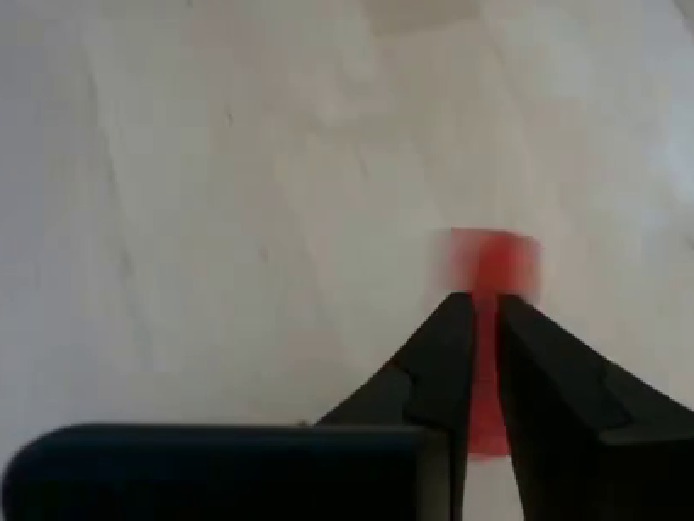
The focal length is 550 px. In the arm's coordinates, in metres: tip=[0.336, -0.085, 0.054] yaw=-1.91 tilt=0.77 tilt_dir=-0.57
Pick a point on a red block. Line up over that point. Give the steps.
Red block: at (487, 260)
Where the gripper would land: (419, 361)
Gap right in the picture ≈ 0.022 m
Gap up in the picture ≈ 0.033 m
Picture right, in the arm's axes = (cos(yaw), sin(yaw)) = (cos(-1.91), sin(-1.91)) = (-0.333, -0.943)
Picture up, in the arm's axes = (-sin(yaw), cos(yaw)) = (0.943, -0.333)
Move = gap right × picture right + gap up × picture up = 0.022 × (-0.333, -0.943) + 0.033 × (0.943, -0.333) = (0.024, -0.032) m
New position = tip + move = (0.336, -0.085) + (0.024, -0.032) = (0.360, -0.117) m
Length of the move = √(0.024² + (-0.032)²) = 0.040 m
Already lined up (within 0.02 m)? 0.040 ≥ 0.02, so no
